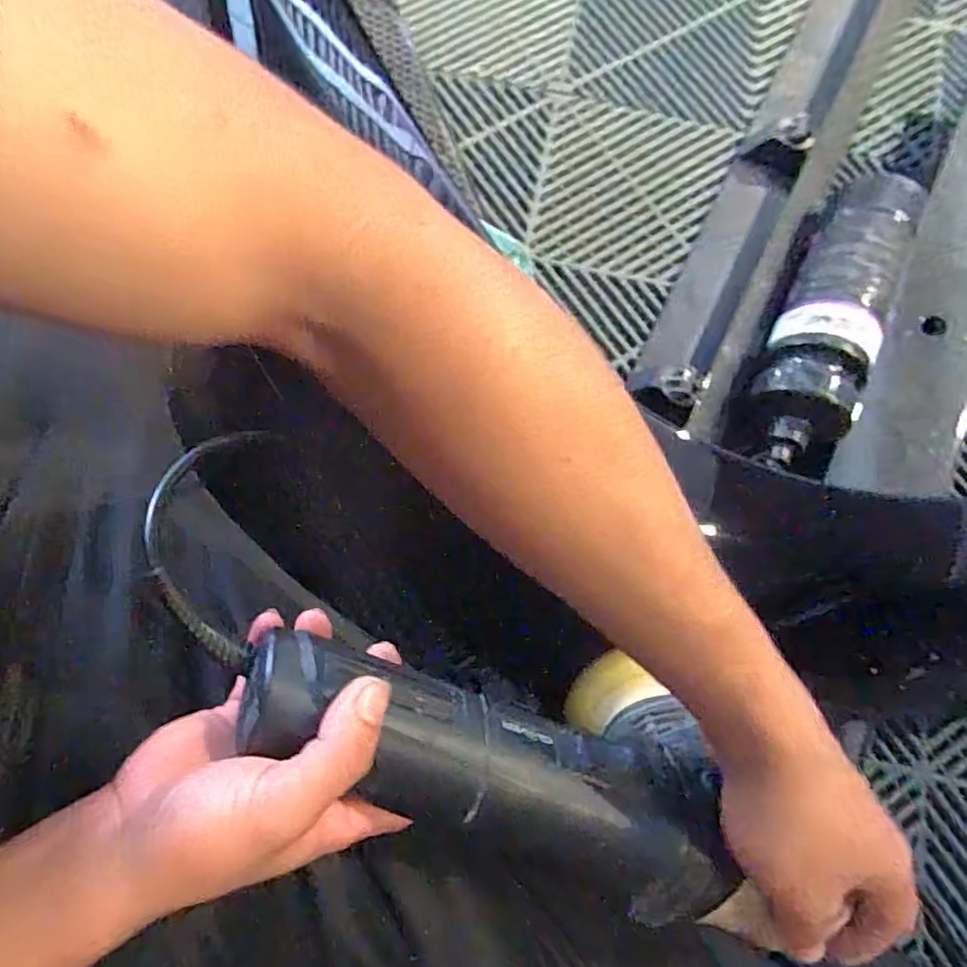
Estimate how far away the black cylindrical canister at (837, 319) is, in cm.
50.0
